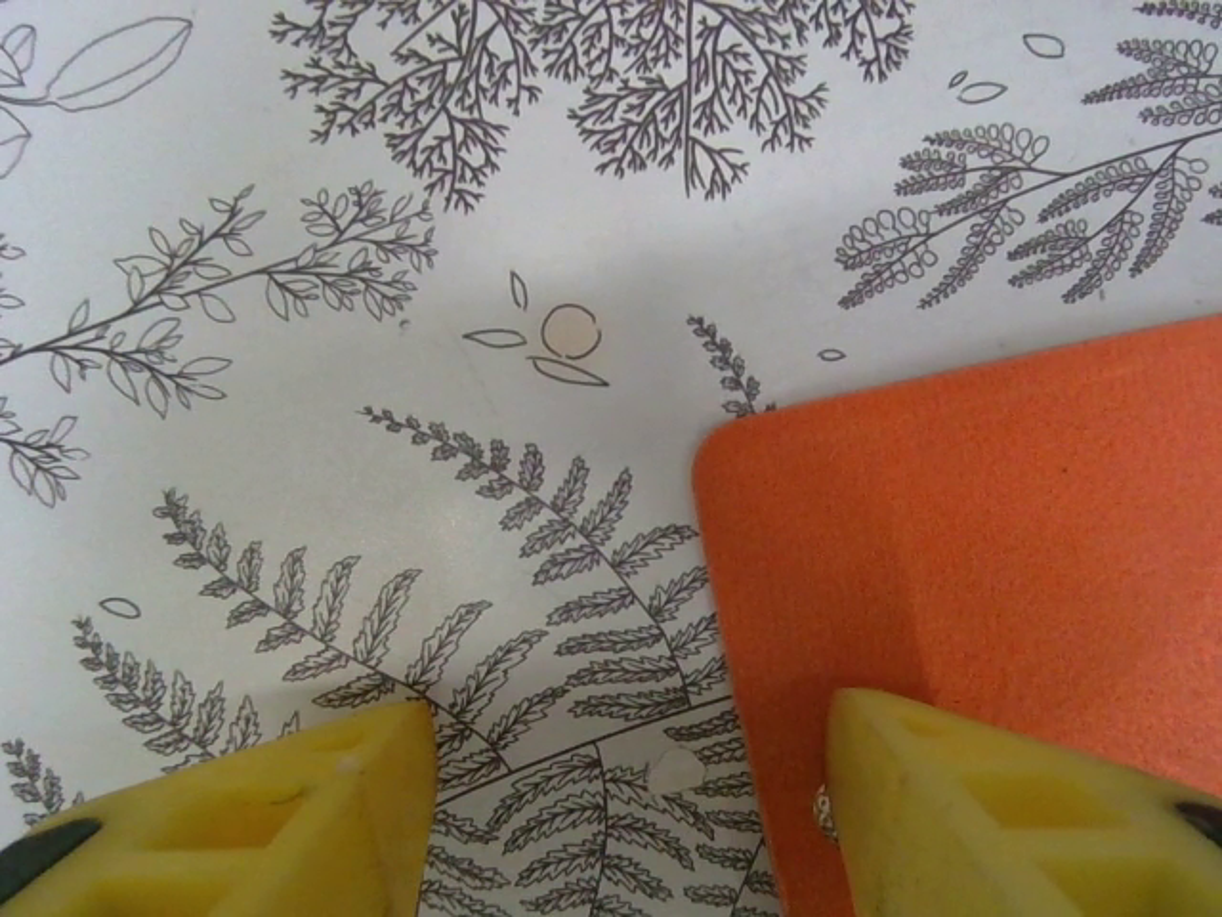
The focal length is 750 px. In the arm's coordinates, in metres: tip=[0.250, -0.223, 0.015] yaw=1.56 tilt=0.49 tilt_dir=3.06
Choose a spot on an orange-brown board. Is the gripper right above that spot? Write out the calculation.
Orange-brown board: pixel (986, 543)
Where the gripper would land: (631, 727)
Error right in the picture ≈ 0.046 m
Error up in the picture ≈ 0.022 m
Picture right, in the arm's axes = (cos(yaw), sin(yaw)) = (cos(1.56), sin(1.56)) = (0.011, 1.000)
Picture up, in the arm's axes = (-sin(yaw), cos(yaw)) = (-1.000, 0.011)
Move = error right × picture right + error up × picture up = 0.046 × (0.011, 1.000) + 0.022 × (-1.000, 0.011) = (-0.021, 0.046) m
Target = tip + move = (0.250, -0.223) + (-0.021, 0.046) = (0.229, -0.177) m
Length of the move = √((-0.021)² + 0.046²) = 0.051 m
Lined up (within 0.02 m)? 0.051 ≥ 0.02, so no
